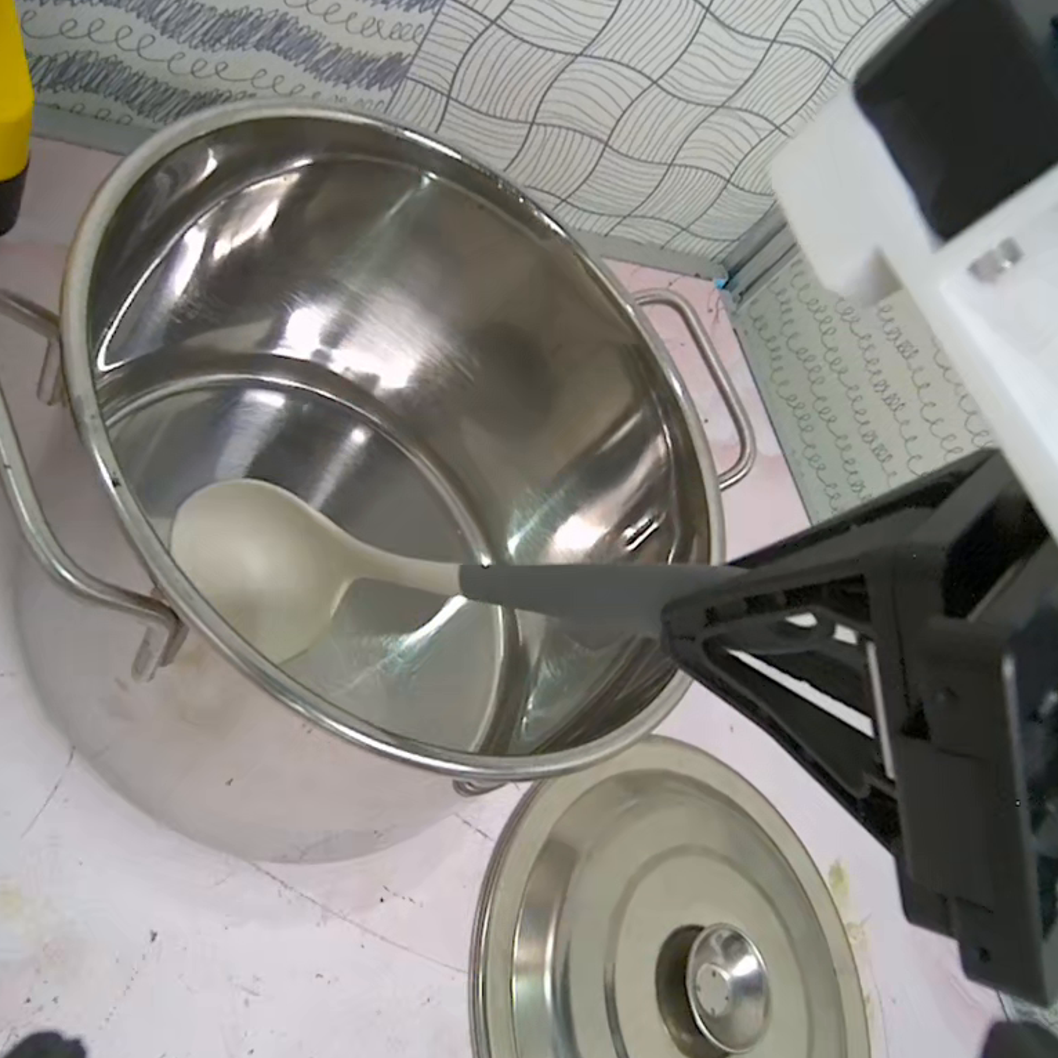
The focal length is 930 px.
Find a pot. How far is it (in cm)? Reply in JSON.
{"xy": [334, 325], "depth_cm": 48.2}
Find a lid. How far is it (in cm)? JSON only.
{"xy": [666, 1004], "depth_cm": 47.0}
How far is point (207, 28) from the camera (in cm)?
51.3
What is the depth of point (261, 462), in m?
0.48
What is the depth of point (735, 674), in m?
0.22
